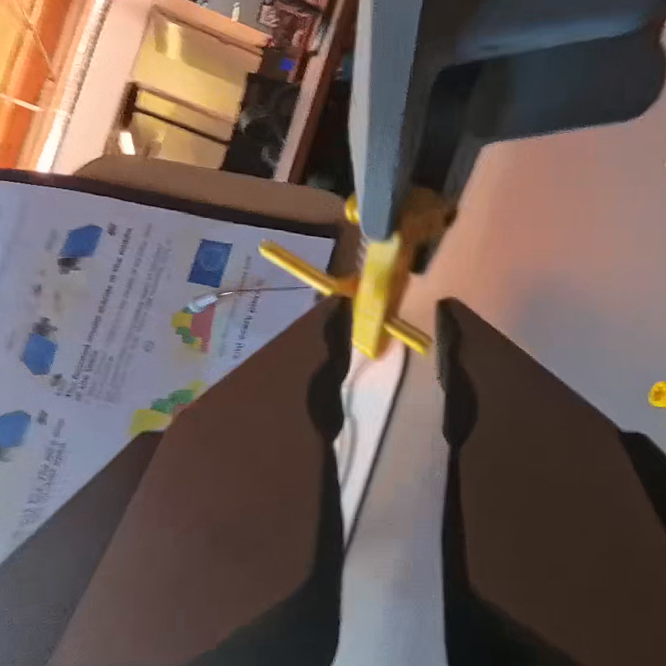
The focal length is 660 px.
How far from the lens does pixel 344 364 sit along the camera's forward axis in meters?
0.121

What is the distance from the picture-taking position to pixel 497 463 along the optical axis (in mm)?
86

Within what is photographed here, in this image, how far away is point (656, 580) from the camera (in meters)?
0.069

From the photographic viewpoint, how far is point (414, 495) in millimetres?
363
